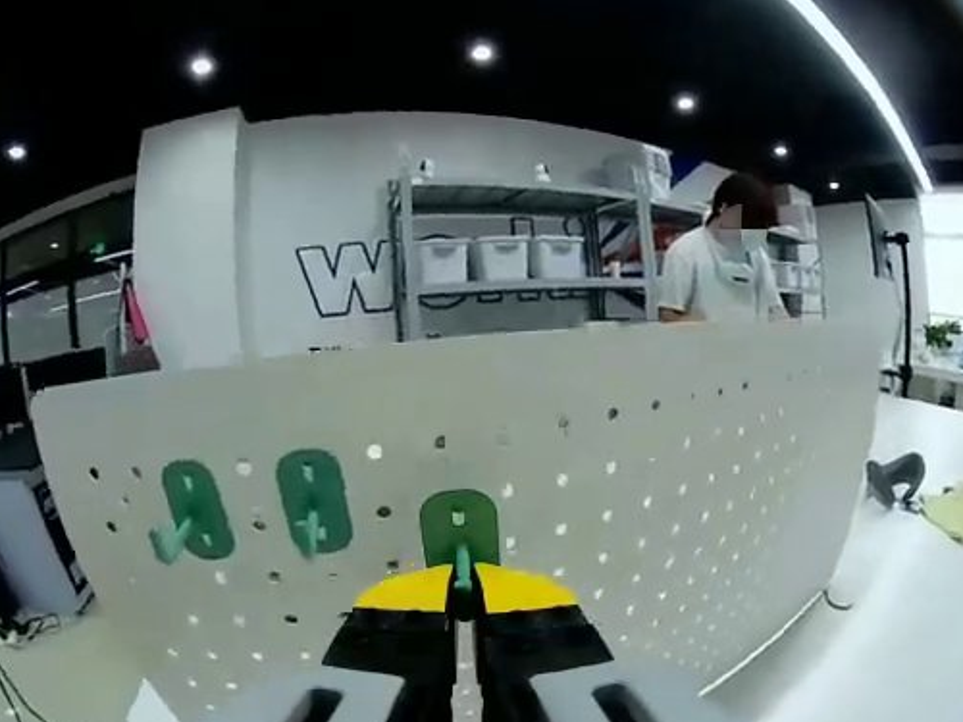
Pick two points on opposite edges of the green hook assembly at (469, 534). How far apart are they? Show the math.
True size: about 2.4 cm
Endpoints: (424, 539), (497, 531)
Size in the image = sqrt((497 - 424)^2 + (539 - 531)^2) = 73 px
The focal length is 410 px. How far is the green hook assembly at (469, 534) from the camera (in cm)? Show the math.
Depth = focal length * true size / size in the image = 410 * 2.4 / 73 = 13.5 cm
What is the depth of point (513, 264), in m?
2.088
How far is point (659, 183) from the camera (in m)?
2.329
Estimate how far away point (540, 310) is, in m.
2.782
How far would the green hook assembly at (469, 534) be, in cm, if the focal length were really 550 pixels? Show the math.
Depth = focal length * true size / size in the image = 550 * 2.4 / 73 = 18.1 cm
